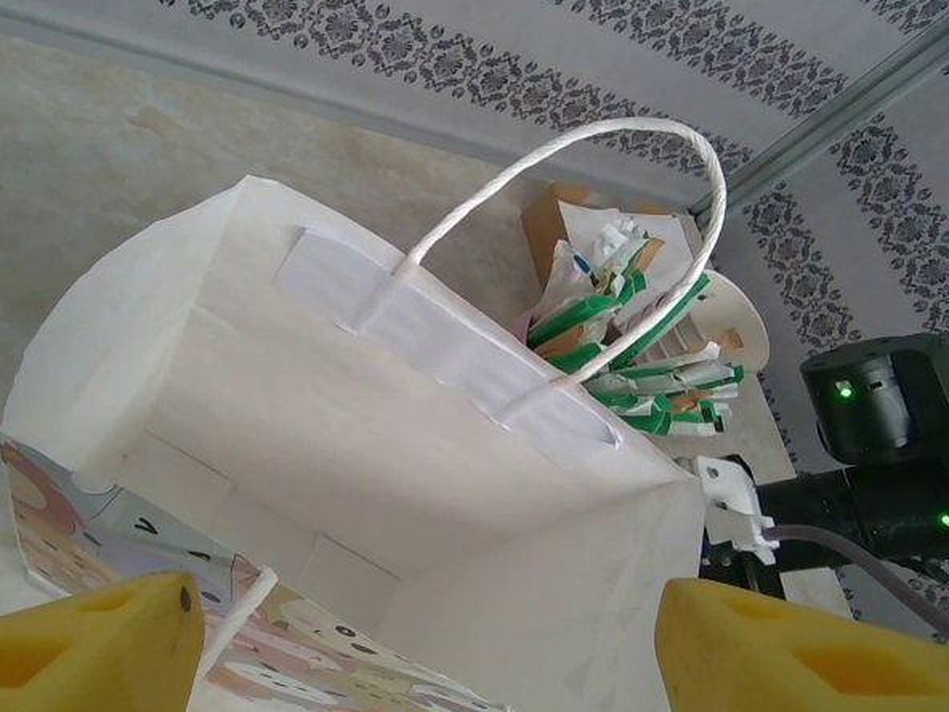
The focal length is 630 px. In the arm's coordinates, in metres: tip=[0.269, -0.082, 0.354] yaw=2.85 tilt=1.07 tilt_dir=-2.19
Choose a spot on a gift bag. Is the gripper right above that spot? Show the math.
Gift bag: pixel (430, 542)
Spot straight below the gripper: (121, 703)
Gap right in the image ≈ 0.150 m
Gap up in the image ≈ 0.092 m
Image right, in the arm's axes = (cos(yaw), sin(yaw)) = (cos(2.85), sin(2.85)) = (-0.958, 0.287)
Image up, in the arm's axes = (-sin(yaw), cos(yaw)) = (-0.287, -0.958)
Move = gap right * image right + gap up * image up = 0.150 * (-0.958, 0.287) + 0.092 * (-0.287, -0.958) = (-0.170, -0.045) m
Target = tip + move = (0.269, -0.082) + (-0.170, -0.045) = (0.099, -0.127) m
Length of the move = sqrt((-0.170)^2 + (-0.045)^2) = 0.176 m
Lined up (within 0.02 m)? 0.176 >= 0.02, so no
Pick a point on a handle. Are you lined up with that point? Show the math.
Handle: pixel (637, 122)
Spot straight below the gripper: (121, 703)
Gap right in the image ≈ 0.085 m
Gap up in the image ≈ 0.169 m
Image right, in the arm's axes = (cos(yaw), sin(yaw)) = (cos(2.85), sin(2.85)) = (-0.958, 0.287)
Image up, in the arm's axes = (-sin(yaw), cos(yaw)) = (-0.287, -0.958)
Move = gap right * image right + gap up * image up = 0.085 * (-0.958, 0.287) + 0.169 * (-0.287, -0.958) = (-0.130, -0.138) m
Target = tip + move = (0.269, -0.082) + (-0.130, -0.138) = (0.139, -0.220) m
Length of the move = sqrt((-0.130)^2 + (-0.138)^2) = 0.190 m
Lined up (within 0.02 m)? 0.190 >= 0.02, so no
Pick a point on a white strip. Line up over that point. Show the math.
White strip: pixel (246, 606)
Spot straight below the gripper: (121, 703)
Gap right in the image ≈ -0.010 m (measured in the arm's xy plane; from this camera angle, the point appears right of the landing spot)
Gap up in the image ≈ 0.009 m
Image right, in the arm's axes = (cos(yaw), sin(yaw)) = (cos(2.85), sin(2.85)) = (-0.958, 0.287)
Image up, in the arm's axes = (-sin(yaw), cos(yaw)) = (-0.287, -0.958)
Move = gap right * image right + gap up * image up = -0.010 * (-0.958, 0.287) + 0.009 * (-0.287, -0.958) = (0.007, -0.011) m
Target = tip + move = (0.269, -0.082) + (0.007, -0.011) = (0.276, -0.093) m
Length of the move = sqrt(0.007^2 + (-0.011)^2) = 0.013 m
Lined up to begin with (within 0.02 m)? 0.013 < 0.02, so yes
